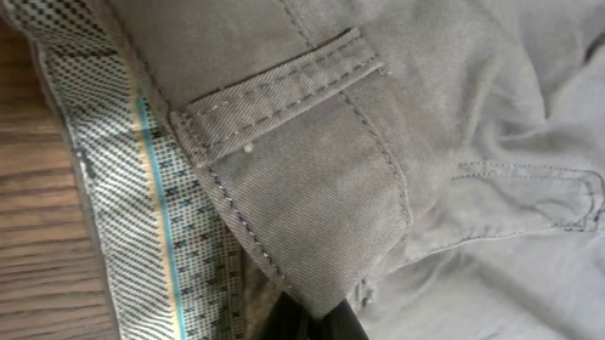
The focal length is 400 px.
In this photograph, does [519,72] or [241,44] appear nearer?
[241,44]

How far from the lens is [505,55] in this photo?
0.571 feet

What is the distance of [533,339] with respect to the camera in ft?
0.842

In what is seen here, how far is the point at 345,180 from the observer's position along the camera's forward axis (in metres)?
0.119

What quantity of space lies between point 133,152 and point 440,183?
128 mm

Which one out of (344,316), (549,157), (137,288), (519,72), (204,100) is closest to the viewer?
(344,316)

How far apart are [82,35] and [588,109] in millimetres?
239

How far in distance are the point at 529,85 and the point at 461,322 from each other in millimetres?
136

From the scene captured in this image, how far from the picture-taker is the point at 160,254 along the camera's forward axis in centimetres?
14.2

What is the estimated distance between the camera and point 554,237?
23.3 centimetres

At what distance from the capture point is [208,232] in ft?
0.479

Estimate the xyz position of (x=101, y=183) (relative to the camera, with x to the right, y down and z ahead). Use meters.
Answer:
(-0.063, 0.004, 0.126)

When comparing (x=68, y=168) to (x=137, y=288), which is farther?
(x=137, y=288)

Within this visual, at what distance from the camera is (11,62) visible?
10.8 centimetres

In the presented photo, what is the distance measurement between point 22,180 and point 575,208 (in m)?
0.269

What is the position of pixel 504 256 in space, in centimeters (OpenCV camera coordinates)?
(11.5, 5.0, 22.2)

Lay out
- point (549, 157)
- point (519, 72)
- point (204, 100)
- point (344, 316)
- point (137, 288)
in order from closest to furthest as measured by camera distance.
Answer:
1. point (344, 316)
2. point (204, 100)
3. point (137, 288)
4. point (519, 72)
5. point (549, 157)

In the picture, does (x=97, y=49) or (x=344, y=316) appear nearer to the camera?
(x=344, y=316)

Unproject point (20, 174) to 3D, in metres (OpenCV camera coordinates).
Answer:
(-0.082, 0.001, 0.117)

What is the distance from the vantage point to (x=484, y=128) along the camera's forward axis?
0.184 metres

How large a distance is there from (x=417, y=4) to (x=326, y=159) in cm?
7.9

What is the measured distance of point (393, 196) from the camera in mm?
131

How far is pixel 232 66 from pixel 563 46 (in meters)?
0.168
